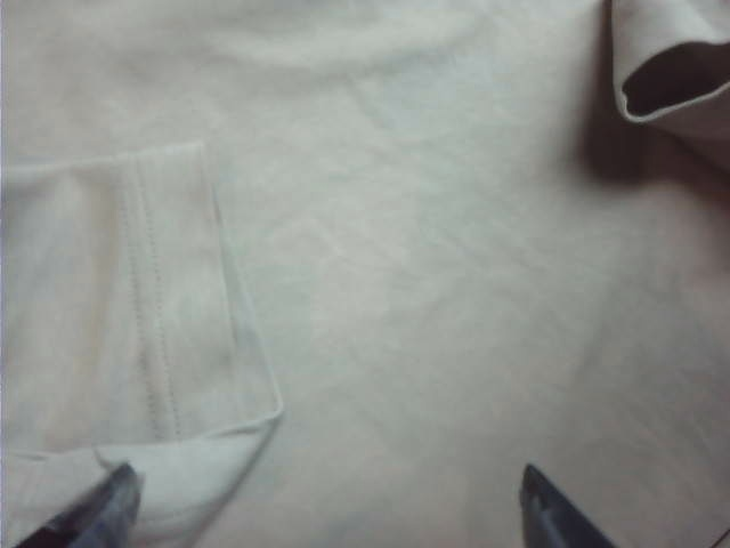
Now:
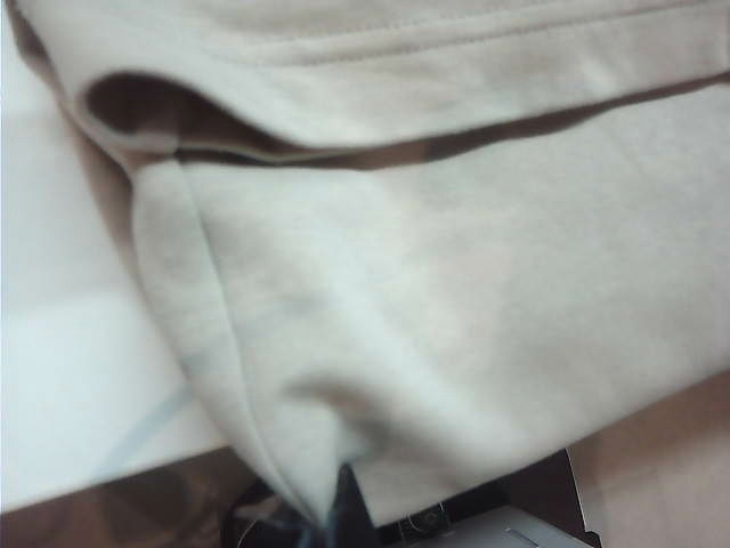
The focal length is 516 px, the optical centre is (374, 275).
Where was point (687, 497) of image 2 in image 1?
out of view
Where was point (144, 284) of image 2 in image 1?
out of view
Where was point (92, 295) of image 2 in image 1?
out of view
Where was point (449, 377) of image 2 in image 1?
out of view
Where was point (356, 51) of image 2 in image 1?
out of view
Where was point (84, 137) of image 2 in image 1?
out of view
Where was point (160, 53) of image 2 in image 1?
out of view
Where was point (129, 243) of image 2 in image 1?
out of view
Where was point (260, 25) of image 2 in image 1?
out of view
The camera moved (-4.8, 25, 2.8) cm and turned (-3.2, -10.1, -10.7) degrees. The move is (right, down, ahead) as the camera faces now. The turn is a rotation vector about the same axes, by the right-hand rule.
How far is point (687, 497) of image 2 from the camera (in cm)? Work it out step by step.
In image 1: out of view, so can't triangulate
Depth ≈ 100.9 cm
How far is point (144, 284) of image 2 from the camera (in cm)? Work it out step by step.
In image 1: out of view, so can't triangulate
Depth ≈ 10.8 cm
